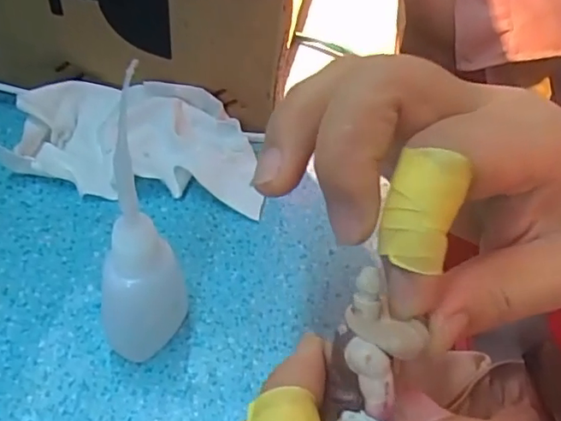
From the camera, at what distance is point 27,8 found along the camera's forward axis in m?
0.27

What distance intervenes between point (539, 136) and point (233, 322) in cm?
14.3

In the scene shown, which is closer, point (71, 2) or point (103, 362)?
point (103, 362)

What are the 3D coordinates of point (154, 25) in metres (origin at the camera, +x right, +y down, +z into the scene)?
(-0.060, -0.087, 0.268)

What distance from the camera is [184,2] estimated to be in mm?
258

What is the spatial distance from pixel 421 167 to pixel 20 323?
0.579 feet

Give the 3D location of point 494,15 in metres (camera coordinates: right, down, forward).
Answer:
(0.275, -0.249, 0.724)

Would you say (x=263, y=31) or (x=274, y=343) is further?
(x=263, y=31)

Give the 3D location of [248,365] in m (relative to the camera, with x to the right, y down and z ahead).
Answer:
(-0.013, 0.062, 0.225)

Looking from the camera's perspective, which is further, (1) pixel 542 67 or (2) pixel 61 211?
(1) pixel 542 67

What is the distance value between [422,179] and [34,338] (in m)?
0.17

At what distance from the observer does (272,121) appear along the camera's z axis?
15.3 centimetres

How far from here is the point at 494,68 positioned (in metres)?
0.72

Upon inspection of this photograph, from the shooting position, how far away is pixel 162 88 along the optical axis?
29.5 centimetres

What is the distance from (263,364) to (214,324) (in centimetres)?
2.7

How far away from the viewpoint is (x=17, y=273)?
0.802 feet

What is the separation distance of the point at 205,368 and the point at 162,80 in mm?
149

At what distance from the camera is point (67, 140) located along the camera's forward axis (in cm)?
29.0

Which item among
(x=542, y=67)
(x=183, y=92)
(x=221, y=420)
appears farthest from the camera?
(x=542, y=67)

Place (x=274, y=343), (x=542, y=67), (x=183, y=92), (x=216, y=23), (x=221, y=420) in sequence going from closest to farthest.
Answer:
(x=221, y=420), (x=274, y=343), (x=216, y=23), (x=183, y=92), (x=542, y=67)

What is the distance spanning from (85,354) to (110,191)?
0.08 m

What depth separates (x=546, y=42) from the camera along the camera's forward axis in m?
0.69

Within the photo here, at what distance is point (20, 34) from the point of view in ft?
0.94
